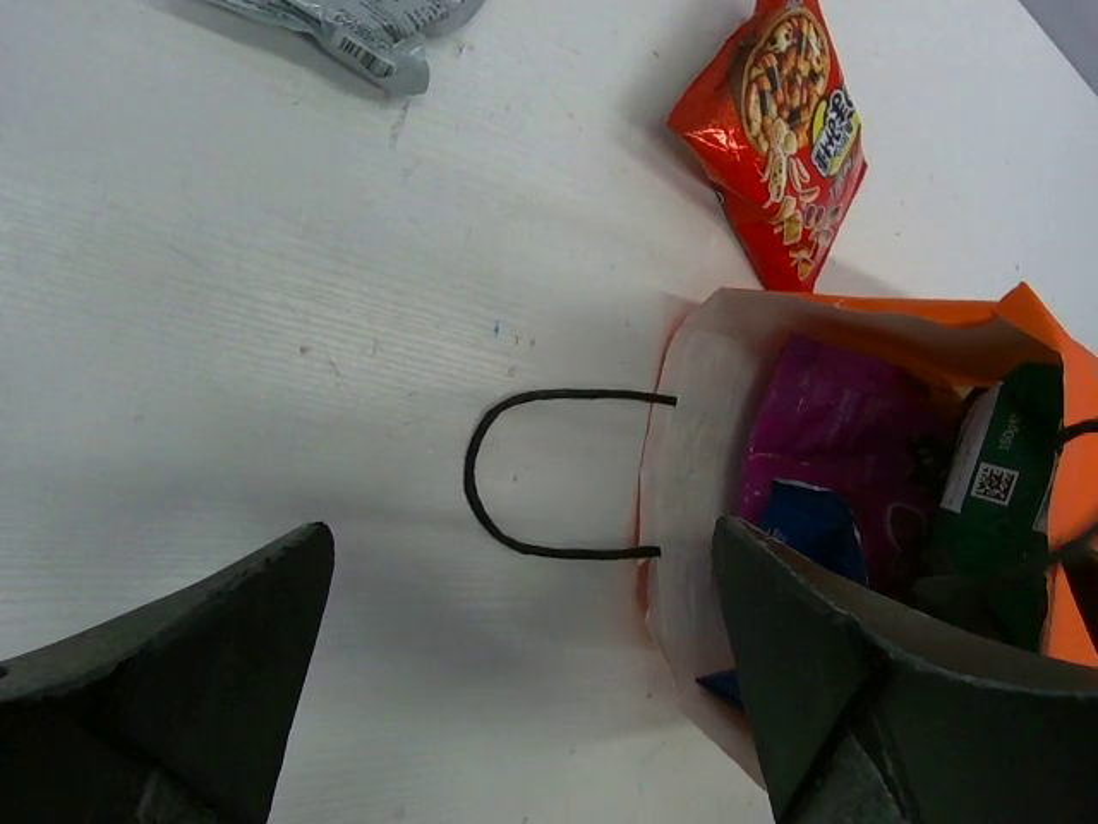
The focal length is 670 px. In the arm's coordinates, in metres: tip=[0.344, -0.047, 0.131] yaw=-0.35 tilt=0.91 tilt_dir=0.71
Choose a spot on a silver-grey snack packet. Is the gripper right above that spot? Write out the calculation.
Silver-grey snack packet: at (374, 35)
Spot straight below the gripper: (360, 460)
Gap right in the picture ≈ 0.002 m
Gap up in the picture ≈ 0.147 m
Picture right, in the arm's axes = (cos(yaw), sin(yaw)) = (cos(-0.35), sin(-0.35)) = (0.939, -0.343)
Picture up, in the arm's axes = (-sin(yaw), cos(yaw)) = (0.343, 0.939)
Move = gap right × picture right + gap up × picture up = 0.002 × (0.939, -0.343) + 0.147 × (0.343, 0.939) = (0.052, 0.137) m
Target = tip + move = (0.344, -0.047) + (0.052, 0.137) = (0.396, 0.090) m
Distance to move = √(0.052² + 0.137²) = 0.147 m
Lined up (within 0.02 m)? 0.147 ≥ 0.02, so no
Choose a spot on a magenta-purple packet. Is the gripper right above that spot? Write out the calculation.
Magenta-purple packet: at (848, 424)
Spot straight below the gripper: (360, 460)
Gap right in the picture ≈ 0.227 m
Gap up in the picture ≈ 0.007 m
Picture right, in the arm's axes = (cos(yaw), sin(yaw)) = (cos(-0.35), sin(-0.35)) = (0.939, -0.343)
Picture up, in the arm's axes = (-sin(yaw), cos(yaw)) = (0.343, 0.939)
Move = gap right × picture right + gap up × picture up = 0.227 × (0.939, -0.343) + 0.007 × (0.343, 0.939) = (0.216, -0.071) m
Target = tip + move = (0.344, -0.047) + (0.216, -0.071) = (0.560, -0.118) m
Distance to move = √(0.216² + (-0.071)²) = 0.227 m
Lined up (within 0.02 m)? 0.227 ≥ 0.02, so no
